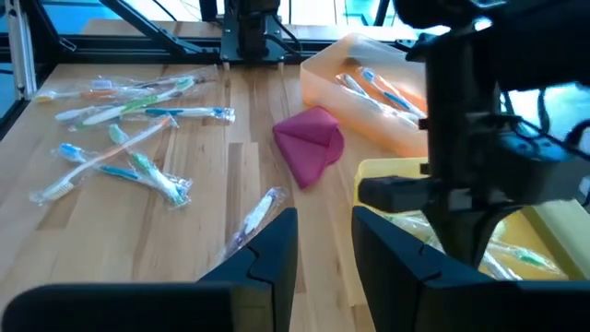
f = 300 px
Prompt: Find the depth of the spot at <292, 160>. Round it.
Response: 43 centimetres

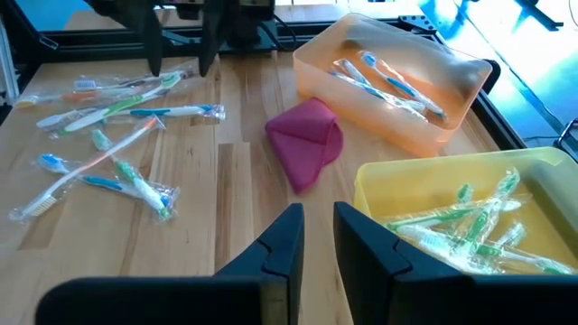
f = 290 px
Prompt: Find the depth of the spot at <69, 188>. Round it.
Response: 36 centimetres

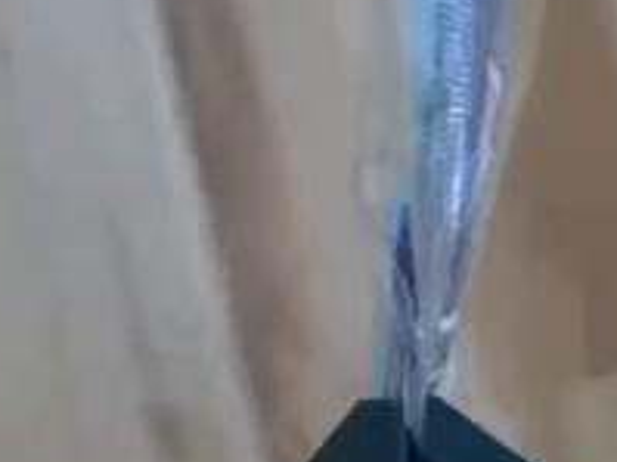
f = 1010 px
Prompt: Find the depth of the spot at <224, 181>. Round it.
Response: 19 centimetres

